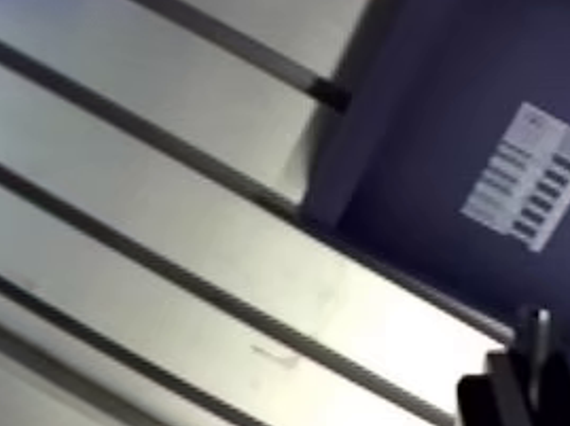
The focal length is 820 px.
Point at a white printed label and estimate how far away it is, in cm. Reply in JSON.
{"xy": [545, 155], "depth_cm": 30.3}
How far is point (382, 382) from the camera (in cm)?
35.9
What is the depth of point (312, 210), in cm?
28.9
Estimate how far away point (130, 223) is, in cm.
32.8
